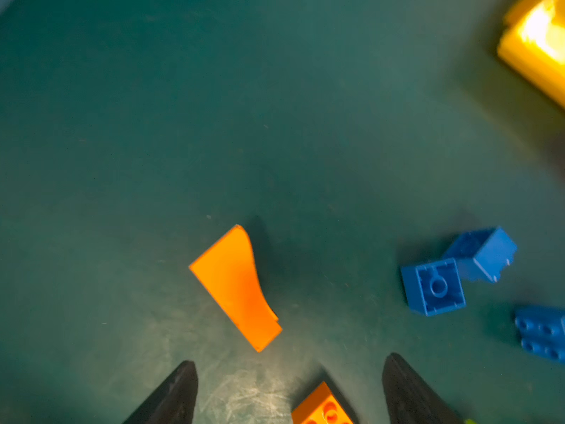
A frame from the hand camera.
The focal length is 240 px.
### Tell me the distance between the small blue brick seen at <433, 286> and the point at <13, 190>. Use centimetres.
30.7cm

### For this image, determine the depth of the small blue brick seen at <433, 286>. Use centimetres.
17.0cm

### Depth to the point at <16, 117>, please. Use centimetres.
17.9cm

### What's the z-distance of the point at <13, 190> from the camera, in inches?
6.7in

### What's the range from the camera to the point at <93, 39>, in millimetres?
194mm

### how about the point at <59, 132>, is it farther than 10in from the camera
no

